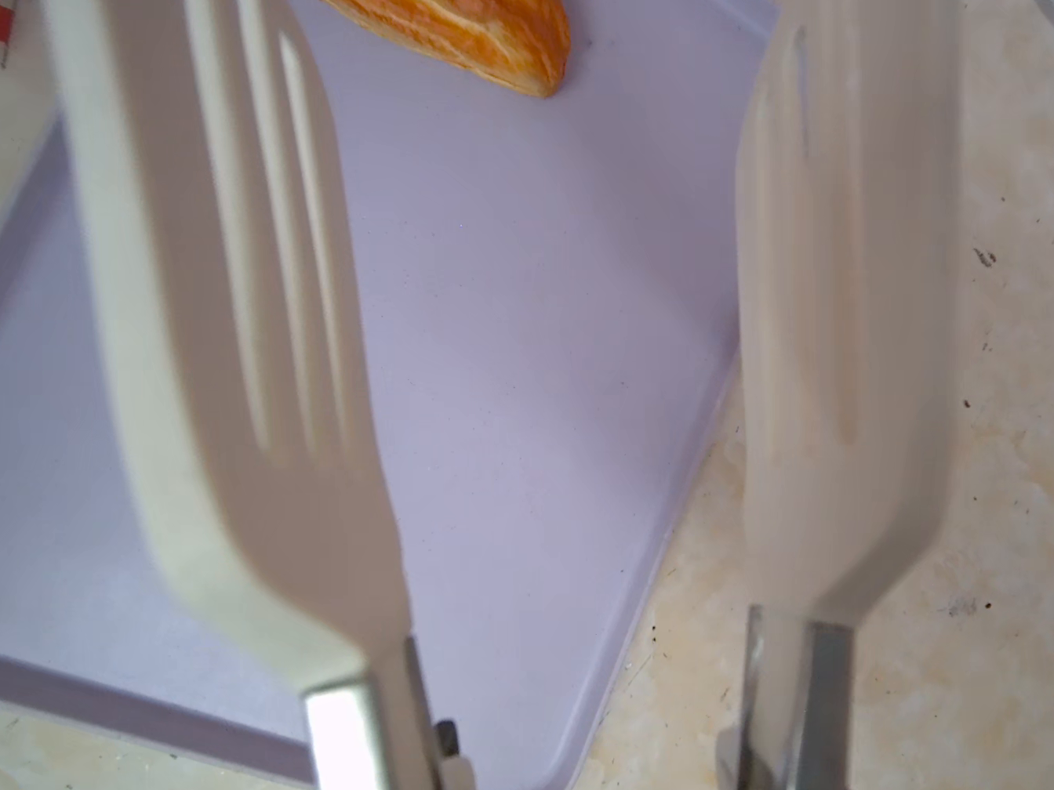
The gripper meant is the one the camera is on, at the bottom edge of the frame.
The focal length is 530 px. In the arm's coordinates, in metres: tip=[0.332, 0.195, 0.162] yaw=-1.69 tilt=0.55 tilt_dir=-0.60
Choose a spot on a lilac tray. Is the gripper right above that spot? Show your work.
Lilac tray: at (544, 223)
Spot straight below the gripper: (509, 580)
Gap right in the picture ≈ 0.015 m
Gap up in the picture ≈ 0.148 m
Picture right, in the arm's axes = (cos(yaw), sin(yaw)) = (cos(-1.69), sin(-1.69)) = (-0.119, -0.993)
Picture up, in the arm's axes = (-sin(yaw), cos(yaw)) = (0.993, -0.119)
Move = gap right × picture right + gap up × picture up = 0.015 × (-0.119, -0.993) + 0.148 × (0.993, -0.119) = (0.145, -0.033) m
Goal = tip + move = (0.332, 0.195) + (0.145, -0.033) = (0.477, 0.162) m
Length of the move = √(0.145² + (-0.033)²) = 0.149 m
Lined up (within 0.02 m)? 0.149 ≥ 0.02, so no
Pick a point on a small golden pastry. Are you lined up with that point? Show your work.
Small golden pastry: at (503, 34)
Spot straight below the gripper: (509, 580)
Gap right in the picture ≈ -0.007 m
Gap up in the picture ≈ 0.203 m
Picture right, in the arm's axes = (cos(yaw), sin(yaw)) = (cos(-1.69), sin(-1.69)) = (-0.119, -0.993)
Picture up, in the arm's axes = (-sin(yaw), cos(yaw)) = (0.993, -0.119)
Move = gap right × picture right + gap up × picture up = -0.007 × (-0.119, -0.993) + 0.203 × (0.993, -0.119) = (0.202, -0.017) m
Goal = tip + move = (0.332, 0.195) + (0.202, -0.017) = (0.534, 0.178) m
Length of the move = √(0.202² + (-0.017)²) = 0.203 m
Lined up (within 0.02 m)? 0.203 ≥ 0.02, so no
